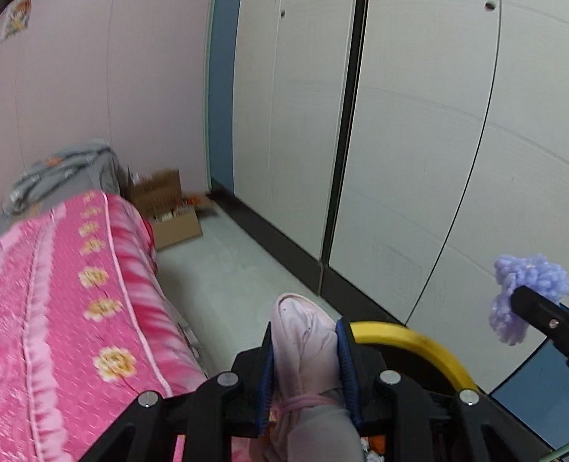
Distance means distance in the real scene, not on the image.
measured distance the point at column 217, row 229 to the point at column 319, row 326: 1.490 metres
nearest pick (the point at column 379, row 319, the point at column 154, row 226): The point at column 379, row 319
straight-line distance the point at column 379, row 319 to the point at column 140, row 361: 0.780 metres
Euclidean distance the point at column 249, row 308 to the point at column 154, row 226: 0.708 metres
